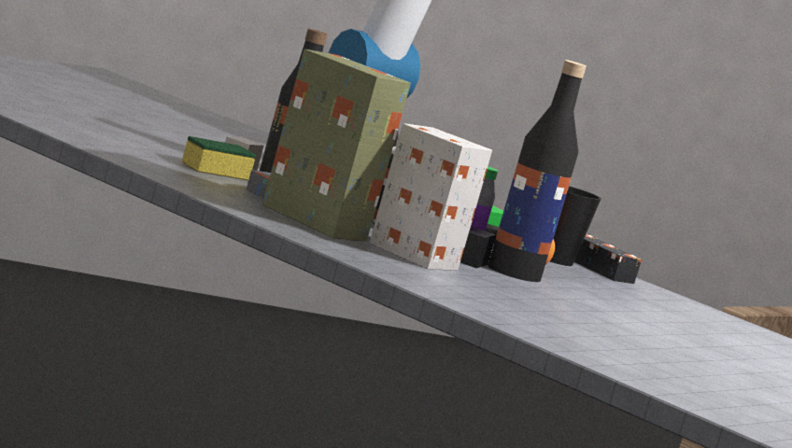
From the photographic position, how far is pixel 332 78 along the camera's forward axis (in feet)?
8.901

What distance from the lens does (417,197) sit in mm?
2676

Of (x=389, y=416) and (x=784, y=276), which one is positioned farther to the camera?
(x=784, y=276)

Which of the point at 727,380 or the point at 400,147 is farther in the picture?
the point at 400,147

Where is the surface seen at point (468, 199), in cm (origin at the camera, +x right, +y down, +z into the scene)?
(9.5, -3.2, 267.6)

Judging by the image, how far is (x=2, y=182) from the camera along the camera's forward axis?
18.115 ft

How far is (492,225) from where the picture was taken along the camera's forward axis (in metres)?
3.113

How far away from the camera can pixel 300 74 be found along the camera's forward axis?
9.052ft

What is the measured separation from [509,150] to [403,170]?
3.420 meters

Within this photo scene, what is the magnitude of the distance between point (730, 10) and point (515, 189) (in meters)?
3.651

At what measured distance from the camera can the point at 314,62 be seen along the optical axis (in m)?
2.741

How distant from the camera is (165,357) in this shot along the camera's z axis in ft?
16.519

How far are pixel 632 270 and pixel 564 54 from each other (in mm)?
3149

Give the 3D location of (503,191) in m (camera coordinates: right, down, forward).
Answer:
(0.324, -0.097, 6.124)

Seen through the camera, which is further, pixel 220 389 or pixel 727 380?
pixel 220 389

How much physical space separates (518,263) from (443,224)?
16.5 centimetres

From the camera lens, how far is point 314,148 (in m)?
2.728

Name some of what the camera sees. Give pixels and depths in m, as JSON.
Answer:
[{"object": "bottle", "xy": [540, 185], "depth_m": 2.752}]
